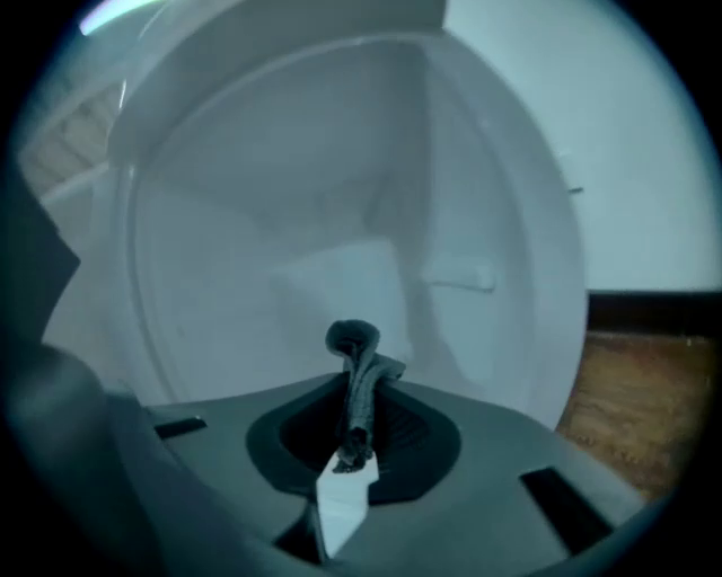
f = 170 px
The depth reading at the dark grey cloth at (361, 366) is 100mm.
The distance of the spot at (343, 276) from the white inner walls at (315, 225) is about 76mm.
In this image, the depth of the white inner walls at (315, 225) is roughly 210mm.
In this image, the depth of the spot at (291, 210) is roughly 205mm.
